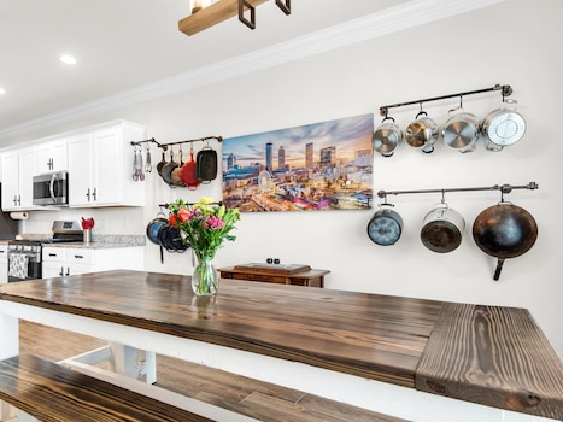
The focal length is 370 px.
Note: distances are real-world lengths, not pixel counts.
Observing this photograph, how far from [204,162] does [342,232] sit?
162 centimetres

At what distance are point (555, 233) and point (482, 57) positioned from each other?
129cm

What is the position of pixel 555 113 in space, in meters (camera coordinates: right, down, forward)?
(1.75, -0.62, 2.54)

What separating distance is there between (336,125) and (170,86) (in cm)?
209

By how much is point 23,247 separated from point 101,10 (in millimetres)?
3380

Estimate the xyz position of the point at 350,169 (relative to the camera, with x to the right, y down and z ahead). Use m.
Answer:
(0.56, -0.34, 3.15)

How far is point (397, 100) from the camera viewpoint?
3.02 m

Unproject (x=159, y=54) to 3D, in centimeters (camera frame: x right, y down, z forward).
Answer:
(-117, -149, 356)

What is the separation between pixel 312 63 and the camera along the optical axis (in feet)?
11.1

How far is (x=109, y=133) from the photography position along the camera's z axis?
430 centimetres

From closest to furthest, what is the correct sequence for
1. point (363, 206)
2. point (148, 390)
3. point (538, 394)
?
point (538, 394)
point (148, 390)
point (363, 206)

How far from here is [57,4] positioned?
8.79ft

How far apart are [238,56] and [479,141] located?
7.43 ft

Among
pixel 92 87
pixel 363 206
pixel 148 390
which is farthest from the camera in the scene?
pixel 92 87

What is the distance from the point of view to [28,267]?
4540 millimetres

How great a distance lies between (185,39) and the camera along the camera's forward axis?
329 centimetres

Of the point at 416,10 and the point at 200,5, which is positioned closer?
the point at 200,5

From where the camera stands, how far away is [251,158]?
363 cm

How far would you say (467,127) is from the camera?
104 inches

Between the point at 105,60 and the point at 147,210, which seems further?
the point at 147,210

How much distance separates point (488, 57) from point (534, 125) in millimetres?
580

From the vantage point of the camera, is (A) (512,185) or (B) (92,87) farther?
(B) (92,87)

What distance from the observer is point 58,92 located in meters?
4.38
